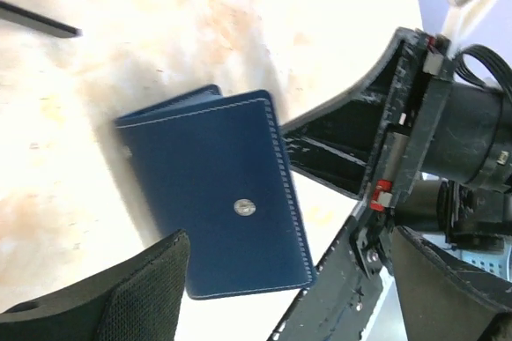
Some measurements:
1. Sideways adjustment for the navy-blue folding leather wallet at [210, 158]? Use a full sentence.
The left/right gap between the gripper fingers and the navy-blue folding leather wallet measures 3.8cm to the left.
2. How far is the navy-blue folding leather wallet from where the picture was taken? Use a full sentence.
Looking through the camera, the navy-blue folding leather wallet is about 17.6cm away.
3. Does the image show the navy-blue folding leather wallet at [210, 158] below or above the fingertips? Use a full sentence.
The navy-blue folding leather wallet at [210, 158] appears above the fingertips in the image.
